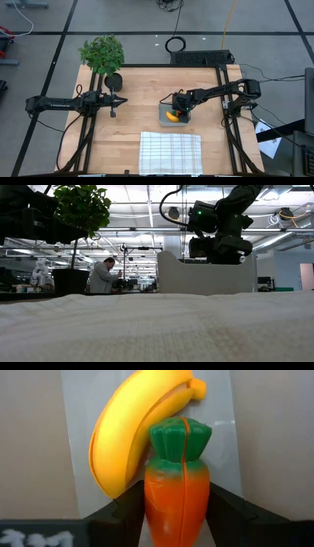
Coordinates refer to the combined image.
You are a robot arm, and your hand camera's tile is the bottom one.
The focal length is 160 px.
How far should you strafe to line up with the yellow banana located at (x=127, y=433)? I need it in inches.
=> 1.1 in to the left
How far is the orange carrot located at (x=177, y=497) from the end effector fingertips? I need it in inches.
=> approx. 1.3 in
which way in the cam pic up or down so the jaws face the yellow banana located at (x=127, y=433)
=> up
